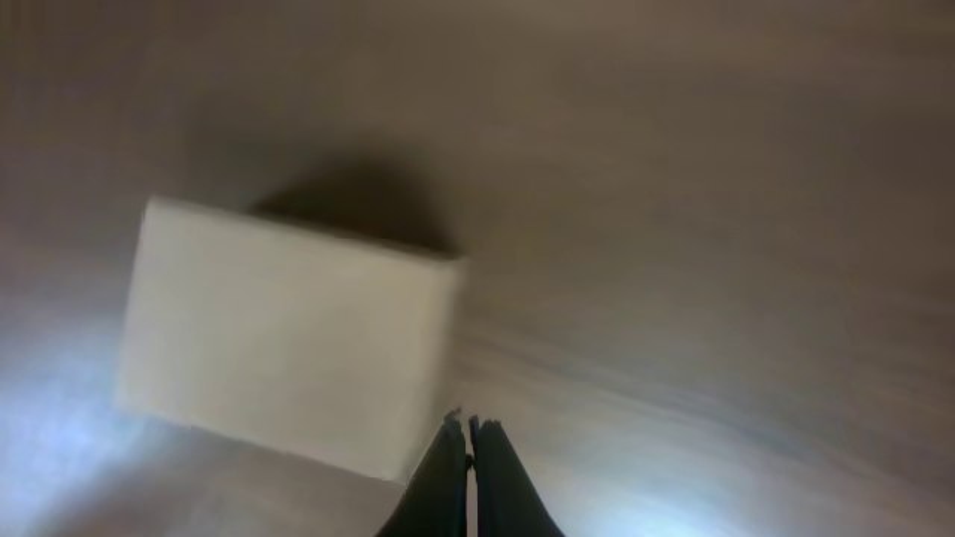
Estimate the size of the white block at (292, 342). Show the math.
Actual size ≈ 20.2 cm
Opposite edges: (129, 306), (441, 375)
Size in the image = √((441 - 129)² + (375 - 306)²) = 320 px
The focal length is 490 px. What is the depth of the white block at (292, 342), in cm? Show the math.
Depth = focal length × actual size / size in the image = 490 × 20.2 / 320 = 30.9 cm
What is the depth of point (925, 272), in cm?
34.2
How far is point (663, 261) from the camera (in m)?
0.36
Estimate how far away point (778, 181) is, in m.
0.35
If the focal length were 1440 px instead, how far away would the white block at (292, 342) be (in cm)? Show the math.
Depth = focal length × actual size / size in the image = 1440 × 20.2 / 320 = 90.9 cm
